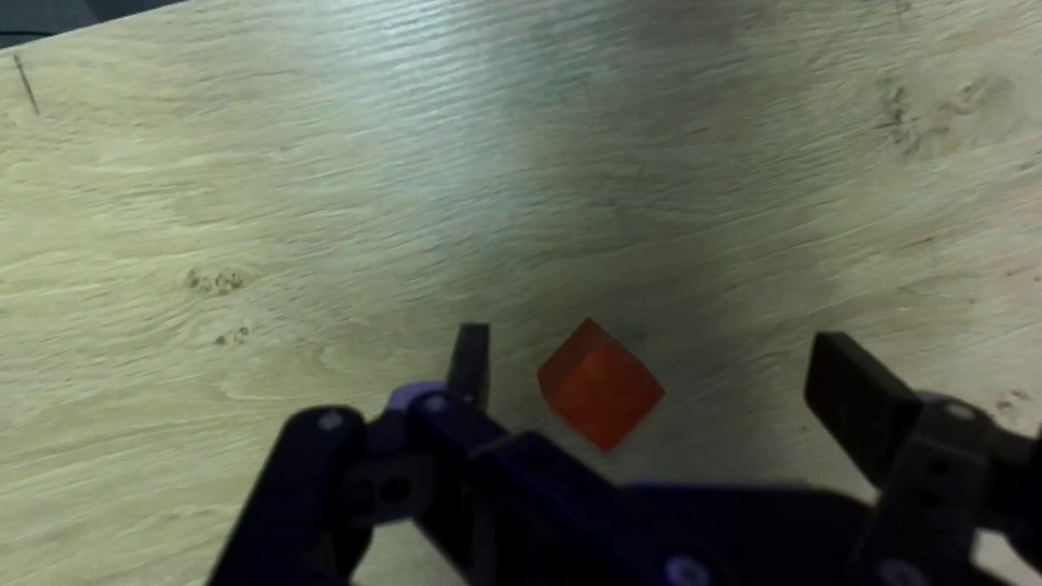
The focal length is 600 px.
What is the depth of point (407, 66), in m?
0.271
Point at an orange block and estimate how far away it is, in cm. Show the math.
Position in the image: (602, 391)
Edge pixels: (558, 349), (637, 424)
Size in pixels = √((637 − 558)² + (424 − 349)²) = 109 px
Physical size ≈ 5.0 cm
Depth = focal length × physical size / size in pixels = 600 × 5.0 / 109 = 27.5 cm
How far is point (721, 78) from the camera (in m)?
0.281
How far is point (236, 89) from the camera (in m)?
0.268
